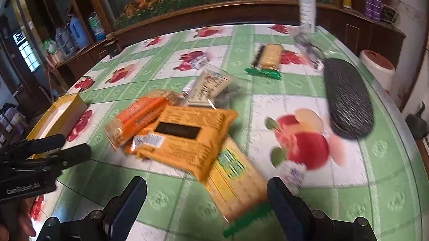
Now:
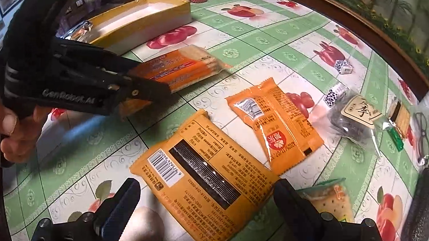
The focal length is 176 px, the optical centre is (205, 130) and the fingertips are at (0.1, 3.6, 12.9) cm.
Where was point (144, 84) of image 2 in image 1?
[67, 154]
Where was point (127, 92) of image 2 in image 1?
[59, 166]
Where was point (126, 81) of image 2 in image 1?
[54, 158]
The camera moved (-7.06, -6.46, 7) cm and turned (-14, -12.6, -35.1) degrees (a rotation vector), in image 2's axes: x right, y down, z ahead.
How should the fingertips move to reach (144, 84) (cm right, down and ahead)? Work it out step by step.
Same point in image 1: (67, 154)
Lens distortion: too large to triangulate
Depth: about 13.1 cm
Right of the camera: about -4.9 cm
Down from the camera: about -3.7 cm
Offset = (right, down, depth) - fingertips = (-4.9, -3.7, 13.1) - (0.1, 3.6, 12.9) = (-5.0, -7.3, 0.2) cm
Would the fingertips close on that exact spot? no
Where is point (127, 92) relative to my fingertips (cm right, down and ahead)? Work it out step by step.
Same point in image 1: (59, 166)
Lens distortion: too large to triangulate
Depth: about 12.2 cm
Right of the camera: about -5.9 cm
Down from the camera: about -2.9 cm
Offset = (right, down, depth) - fingertips = (-5.9, -2.9, 12.2) - (0.1, 3.6, 12.9) = (-6.0, -6.5, -0.7) cm
Would the fingertips close on that exact spot? no
